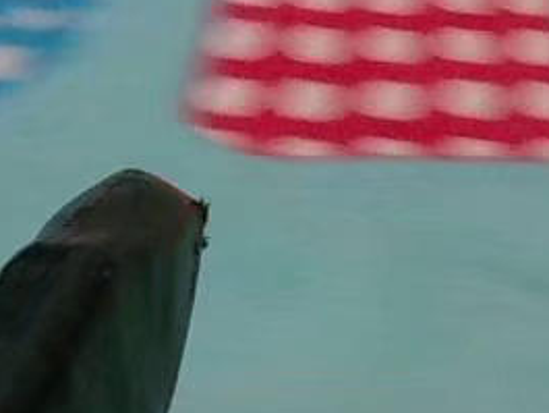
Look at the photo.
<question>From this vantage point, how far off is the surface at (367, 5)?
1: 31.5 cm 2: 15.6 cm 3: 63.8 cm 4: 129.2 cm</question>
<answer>1</answer>
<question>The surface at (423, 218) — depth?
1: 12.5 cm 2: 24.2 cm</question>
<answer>2</answer>
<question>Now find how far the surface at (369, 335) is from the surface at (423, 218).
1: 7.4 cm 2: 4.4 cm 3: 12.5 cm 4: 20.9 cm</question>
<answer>2</answer>
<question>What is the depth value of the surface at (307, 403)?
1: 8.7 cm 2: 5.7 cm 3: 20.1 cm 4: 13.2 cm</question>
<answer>3</answer>
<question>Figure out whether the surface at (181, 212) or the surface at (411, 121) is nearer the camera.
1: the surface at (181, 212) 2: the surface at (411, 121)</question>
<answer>1</answer>
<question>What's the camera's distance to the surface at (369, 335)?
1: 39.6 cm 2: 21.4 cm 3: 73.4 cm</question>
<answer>2</answer>
